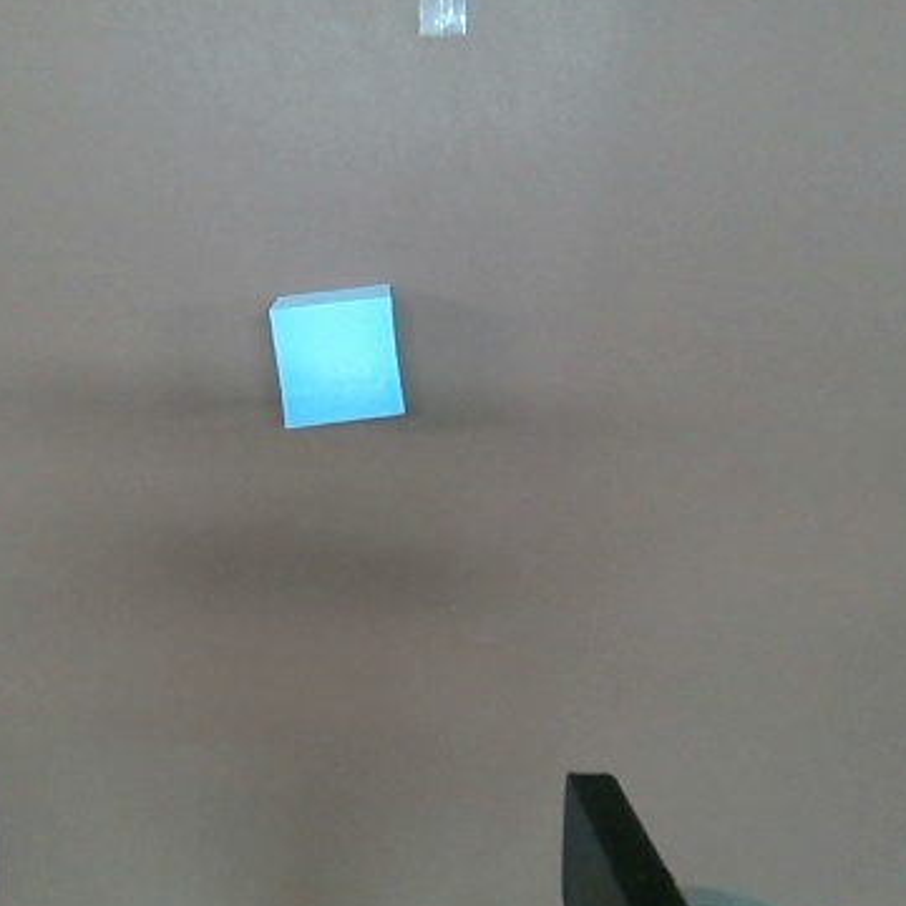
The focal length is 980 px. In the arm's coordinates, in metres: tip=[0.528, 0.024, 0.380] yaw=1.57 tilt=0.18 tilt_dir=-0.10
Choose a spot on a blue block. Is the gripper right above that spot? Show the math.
Blue block: pixel (330, 335)
Where the gripper would land: (332, 376)
Gap right in the picture ≈ 0.000 m
Gap up in the picture ≈ 0.019 m
Picture right, in the arm's axes = (cos(yaw), sin(yaw)) = (cos(1.57), sin(1.57)) = (0.001, 1.000)
Picture up, in the arm's axes = (-sin(yaw), cos(yaw)) = (-1.000, 0.001)
Move = gap right · picture right + gap up · picture up = 0.000 · (0.001, 1.000) + 0.019 · (-1.000, 0.001) = (-0.019, 0.000) m
New position = tip + move = (0.528, 0.024) + (-0.019, 0.000) = (0.509, 0.024) m
Length of the move = √((-0.019)² + 0.000²) = 0.019 m
Lined up (within 0.02 m)? 0.019 < 0.02, so yes
